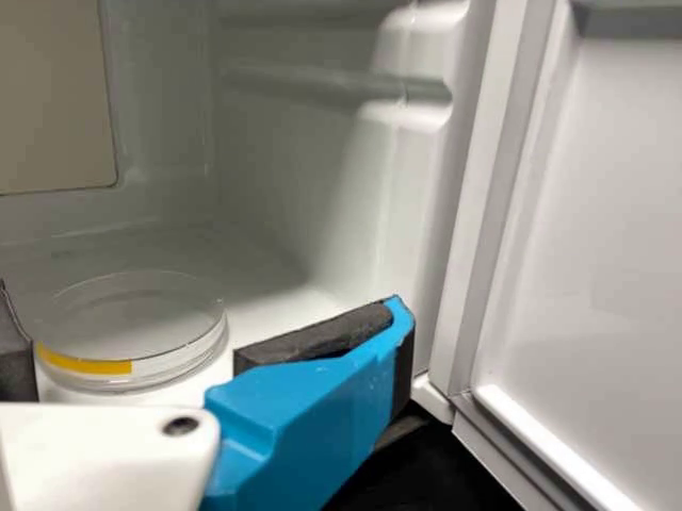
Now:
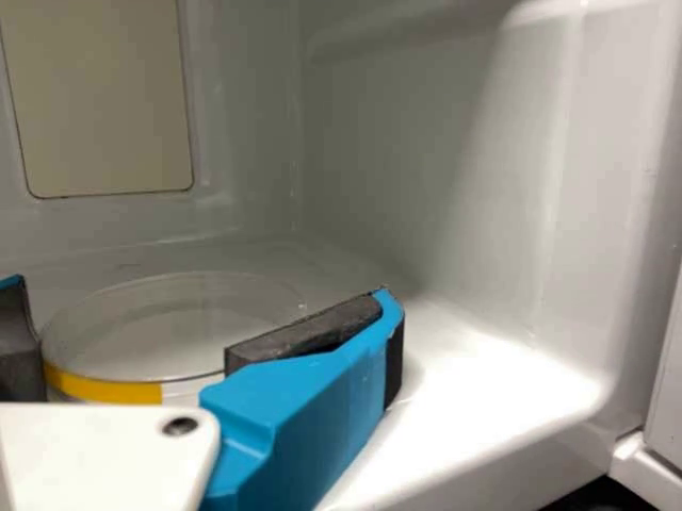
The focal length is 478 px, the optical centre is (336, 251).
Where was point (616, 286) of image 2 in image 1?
[411, 287]
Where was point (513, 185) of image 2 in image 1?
[362, 218]
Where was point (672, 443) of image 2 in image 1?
[440, 377]
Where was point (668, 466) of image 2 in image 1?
[438, 391]
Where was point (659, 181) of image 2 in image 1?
[430, 231]
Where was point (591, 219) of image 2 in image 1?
[400, 247]
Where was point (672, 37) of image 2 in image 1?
[437, 155]
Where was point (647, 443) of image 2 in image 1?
[429, 378]
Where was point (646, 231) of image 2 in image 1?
[425, 258]
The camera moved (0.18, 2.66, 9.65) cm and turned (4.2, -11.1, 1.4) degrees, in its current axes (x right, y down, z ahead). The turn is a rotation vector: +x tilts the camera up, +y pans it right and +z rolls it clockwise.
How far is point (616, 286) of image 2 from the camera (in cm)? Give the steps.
Match in image 1: (411, 287)
Lens distortion: small
Corrected for the turn = (411, 287) rotated by (-4.2, 11.1, -1.4) degrees = (513, 322)
Parallax in x = 513 - 616 = -103 px
Pixels from centre = 513 - 336 = 177 px
Depth = (focal length · move right - pixels from centre · move ahead) / parallax = (478 · 0.18 - 177 · 9.65) / (-103) = (86.04 - 1708.05) / (-103) = -1622.01 / (-103) = 15.7 cm
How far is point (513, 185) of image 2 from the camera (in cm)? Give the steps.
Match in image 1: (362, 218)
Lens distortion: small
Corrected for the turn = (362, 218) rotated by (-4.2, 11.1, -1.4) degrees = (457, 251)
Parallax in y = 251 - 185 = 66 px
Pixels from centre = 251 - 251 = 0 px
Depth = (focal length · move down - pixels from centre · move ahead) / parallax = (478 · 2.66 - 0 · 9.65) / 66 = (1271.48 - 0) / 66 = 1271.48 / 66 = 19.3 cm
